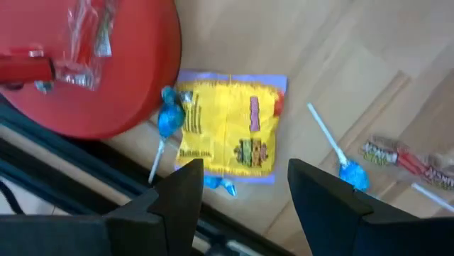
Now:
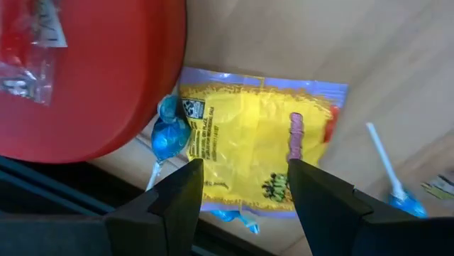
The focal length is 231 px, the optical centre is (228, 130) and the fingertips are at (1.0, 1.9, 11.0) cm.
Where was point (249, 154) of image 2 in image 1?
[223, 127]
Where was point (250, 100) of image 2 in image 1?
[222, 89]
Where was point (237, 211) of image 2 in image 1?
[221, 178]
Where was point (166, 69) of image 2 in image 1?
[168, 68]
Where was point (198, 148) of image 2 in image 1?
[188, 124]
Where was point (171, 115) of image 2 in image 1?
[171, 100]
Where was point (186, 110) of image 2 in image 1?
[181, 98]
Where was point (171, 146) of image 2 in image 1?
[171, 123]
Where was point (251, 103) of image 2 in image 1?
[223, 91]
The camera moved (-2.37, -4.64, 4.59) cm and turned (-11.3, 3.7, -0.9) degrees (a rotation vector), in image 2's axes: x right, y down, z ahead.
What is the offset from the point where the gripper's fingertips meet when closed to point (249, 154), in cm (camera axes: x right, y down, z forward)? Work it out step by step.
Same point in image 1: (223, 127)
Lens distortion: small
Corrected for the turn = (223, 127) rotated by (11.3, -3.7, 0.9) degrees = (208, 80)
Disparity in y = 80 − 154 = -74 px
Pixels from centre = 80 − 130 = -50 px
Depth = (focal length × move down − pixels from centre × move ahead) ÷ disparity = (231 × (-4.64) − (-50) × 4.59) ÷ (-74) = (-1071.84 − (-229.5)) ÷ (-74) = -842.34 ÷ (-74) = 11.4 cm
Right of the camera = (x − centre x) × depth ÷ focal length = (249 − 228) × 11.4 ÷ 231 = 1.0 cm
Down from the camera = (y − centre y) × depth ÷ focal length = (154 − 130) × 11.4 ÷ 231 = 1.2 cm
Offset = (right, down, depth) − fingertips = (1.0, 1.2, 11.4) − (1.0, 1.9, 11.0) = (0.0, -0.7, 0.4) cm
Would closing now pinch that exact spot? maybe
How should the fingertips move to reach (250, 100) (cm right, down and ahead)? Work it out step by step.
Same point in image 1: (222, 89)
Lens distortion: small
Corrected for the turn = (222, 89) rotated by (11.3, -3.7, 0.9) degrees = (207, 39)
Disparity in y = 39 − 100 = -61 px
Pixels from centre = 39 − 130 = -91 px
Depth = (focal length × move down − pixels from centre × move ahead) ÷ disparity = (231 × (-4.64) − (-91) × 4.59) ÷ (-61) = (-1071.84 − (-417.69)) ÷ (-61) = -654.15 ÷ (-61) = 10.7 cm
Right of the camera = (x − centre x) × depth ÷ focal length = (250 − 228) × 10.7 ÷ 231 = 1.0 cm
Down from the camera = (y − centre y) × depth ÷ focal length = (100 − 130) × 10.7 ÷ 231 = -1.4 cm
Offset = (right, down, depth) − fingertips = (1.0, -1.4, 10.7) − (1.0, 1.9, 11.0) = (0.0, -3.3, -0.3) cm
Would closing now pinch that exact spot? no
